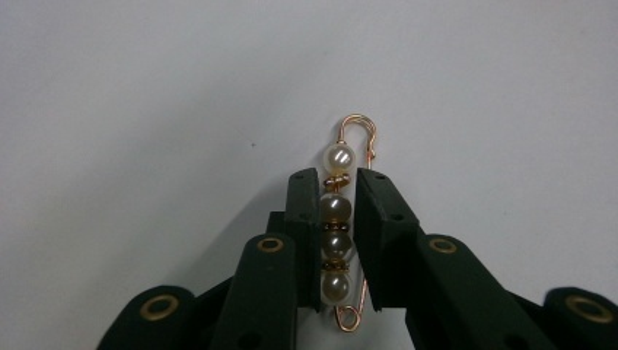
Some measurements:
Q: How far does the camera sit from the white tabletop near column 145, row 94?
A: around 0.126 m
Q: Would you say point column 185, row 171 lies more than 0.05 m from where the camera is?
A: yes
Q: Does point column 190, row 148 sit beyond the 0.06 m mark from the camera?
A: yes
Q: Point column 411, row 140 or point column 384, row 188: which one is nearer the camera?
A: point column 384, row 188
